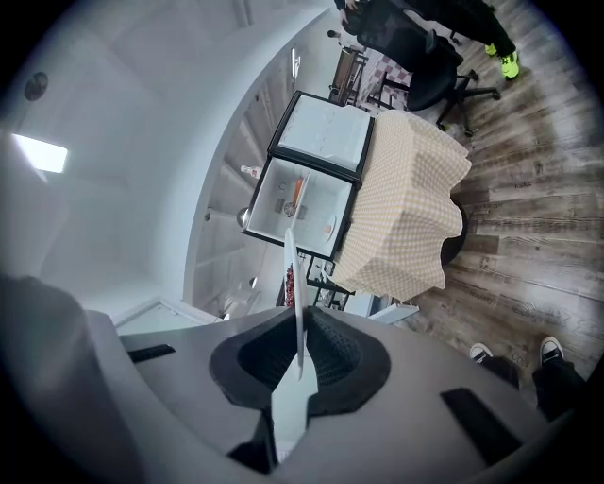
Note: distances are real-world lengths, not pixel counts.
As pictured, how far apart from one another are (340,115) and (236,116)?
1.641m

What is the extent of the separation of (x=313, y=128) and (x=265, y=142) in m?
4.335

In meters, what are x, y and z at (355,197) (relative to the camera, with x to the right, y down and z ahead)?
(0.276, -0.230, 0.715)

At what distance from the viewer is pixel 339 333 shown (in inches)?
2.65

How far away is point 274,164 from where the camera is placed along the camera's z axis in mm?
670

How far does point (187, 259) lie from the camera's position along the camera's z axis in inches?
57.04

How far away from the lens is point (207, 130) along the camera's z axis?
4.304ft

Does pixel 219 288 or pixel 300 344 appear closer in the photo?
pixel 300 344

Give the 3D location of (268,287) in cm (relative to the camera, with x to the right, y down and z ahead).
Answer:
(-89.7, 122.1, 351.7)

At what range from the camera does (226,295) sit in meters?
3.619

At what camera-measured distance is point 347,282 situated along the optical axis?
0.614m

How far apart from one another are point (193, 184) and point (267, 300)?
10.300ft

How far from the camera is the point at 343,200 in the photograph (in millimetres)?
706

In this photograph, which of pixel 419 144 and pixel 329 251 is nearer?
pixel 419 144

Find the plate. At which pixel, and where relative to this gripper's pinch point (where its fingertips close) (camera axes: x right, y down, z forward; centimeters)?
[299,303], offset (0.4, -0.7, -0.9)

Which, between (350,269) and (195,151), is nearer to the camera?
(350,269)

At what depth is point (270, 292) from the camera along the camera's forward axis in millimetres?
3531

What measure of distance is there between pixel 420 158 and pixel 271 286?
3693 mm
